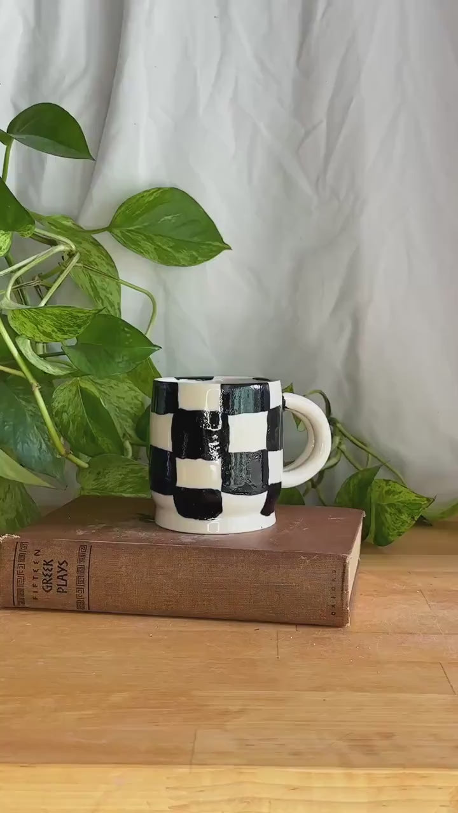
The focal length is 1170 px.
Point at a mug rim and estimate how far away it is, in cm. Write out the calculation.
Pixel: (217, 379)
Edges: (154, 379), (280, 382)
Size in pixels = sqrt((280 - 154)^2 + (382 - 379)^2) = 126 px
Real size ≈ 8.7 cm
Distance from the camera = focal length * real size / size in pixels = 1170 * 8.7 / 126 = 80.8 cm
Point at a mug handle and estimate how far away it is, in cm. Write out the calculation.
Pixel: (313, 441)
Edges: (305, 482), (308, 398)
Size in pixels = sqrt((308 - 305)^2 + (482 - 398)^2) = 84 px
Real size ≈ 5.6 cm
Distance from the camera = focal length * real size / size in pixels = 1170 * 5.6 / 84 = 78.0 cm
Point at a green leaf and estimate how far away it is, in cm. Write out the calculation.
Pixel: (167, 228)
Edges: (115, 212), (229, 246)
Size in pixels = sqrt((229 - 115)^2 + (246 - 212)^2) = 119 px
Real size ≈ 8.8 cm
Distance from the camera = focal length * real size / size in pixels = 1170 * 8.8 / 119 = 86.5 cm
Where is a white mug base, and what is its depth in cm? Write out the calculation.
Pixel: (213, 523)
Edges: (155, 521), (274, 524)
Size in pixels = sqrt((274 - 155)^2 + (524 - 521)^2) = 119 px
Real size ≈ 7.6 cm
Distance from the camera = focal length * real size / size in pixels = 1170 * 7.6 / 119 = 74.7 cm
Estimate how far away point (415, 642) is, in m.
0.68
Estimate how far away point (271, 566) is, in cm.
69.4
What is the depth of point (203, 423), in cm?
73.2
